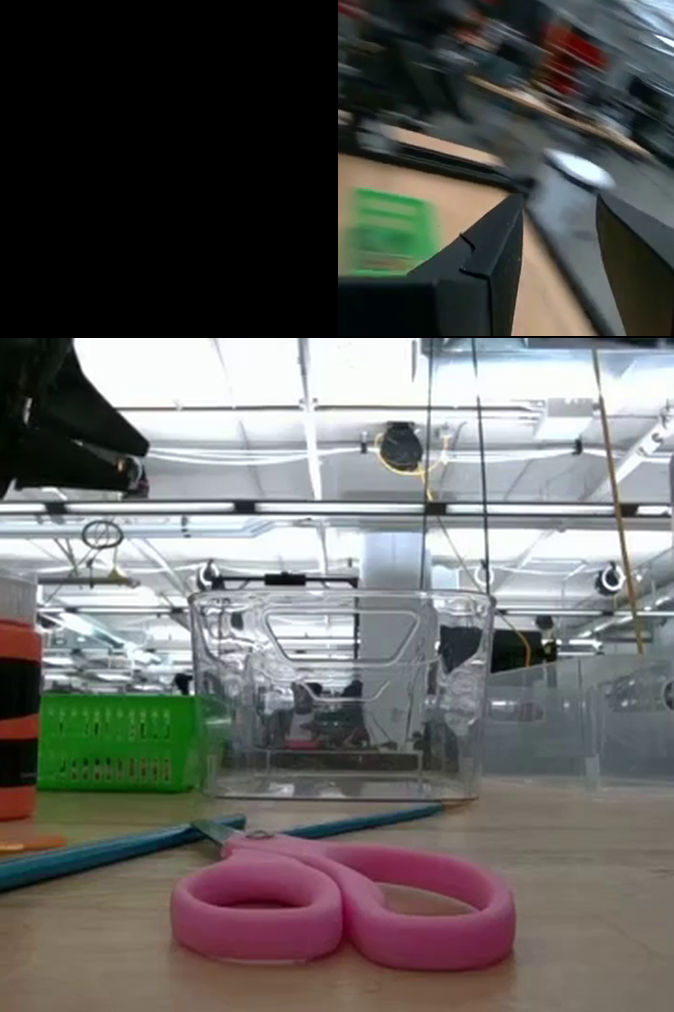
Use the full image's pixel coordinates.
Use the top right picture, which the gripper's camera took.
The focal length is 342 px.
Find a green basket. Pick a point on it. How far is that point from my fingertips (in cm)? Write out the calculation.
Where the fingertips would meet: pixel (558, 207), depth ≈ 10.9 cm
Green basket: pixel (389, 230), depth ≈ 49.5 cm
Ahead = object depth - fingertip depth = 49.5 - 10.9 = 38.6 cm
Right of the fingertips ≈ -20.8 cm
Down from the fingertips ≈ 10.0 cm
Total distance = √(ahead² + right² + down²) = √(38.6² + (-20.8)² + 10.0²) = 45.0 cm
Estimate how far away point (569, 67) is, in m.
4.938
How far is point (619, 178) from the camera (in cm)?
457.1
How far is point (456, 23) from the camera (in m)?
0.395
